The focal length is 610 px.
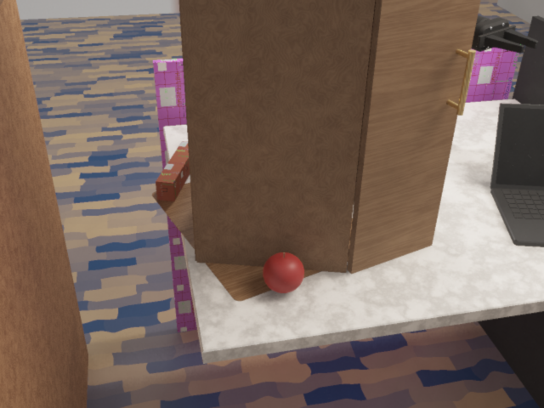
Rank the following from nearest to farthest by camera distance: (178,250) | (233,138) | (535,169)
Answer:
(233,138)
(535,169)
(178,250)

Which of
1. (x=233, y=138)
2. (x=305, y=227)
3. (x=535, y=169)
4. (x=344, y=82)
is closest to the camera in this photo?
(x=344, y=82)

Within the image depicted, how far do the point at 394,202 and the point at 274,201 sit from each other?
21.1 cm

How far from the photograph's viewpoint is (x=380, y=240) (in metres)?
1.10

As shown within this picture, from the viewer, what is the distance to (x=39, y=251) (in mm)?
1345

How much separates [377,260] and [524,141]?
1.564ft

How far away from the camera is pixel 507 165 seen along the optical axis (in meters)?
1.34

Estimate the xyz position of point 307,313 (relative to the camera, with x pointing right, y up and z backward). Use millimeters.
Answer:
(59, -183, -1019)

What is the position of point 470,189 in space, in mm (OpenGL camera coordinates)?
(446, 32, -1367)

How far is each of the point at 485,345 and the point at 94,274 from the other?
1.45m

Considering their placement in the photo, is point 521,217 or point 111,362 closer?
point 521,217

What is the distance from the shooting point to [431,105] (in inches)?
39.03

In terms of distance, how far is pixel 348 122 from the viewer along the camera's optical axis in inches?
37.45

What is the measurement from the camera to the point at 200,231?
3.574 feet

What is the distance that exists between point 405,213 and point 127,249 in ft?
5.34

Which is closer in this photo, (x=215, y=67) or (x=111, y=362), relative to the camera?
(x=215, y=67)

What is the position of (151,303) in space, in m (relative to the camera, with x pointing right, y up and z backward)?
(-0.437, -0.363, -2.214)

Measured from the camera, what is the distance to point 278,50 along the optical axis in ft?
2.95

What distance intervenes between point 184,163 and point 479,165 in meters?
0.70

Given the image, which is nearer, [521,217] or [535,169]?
[521,217]

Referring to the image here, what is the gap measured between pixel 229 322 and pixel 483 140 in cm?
92.1

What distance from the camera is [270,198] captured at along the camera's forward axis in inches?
40.89

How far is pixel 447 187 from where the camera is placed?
54.13 inches
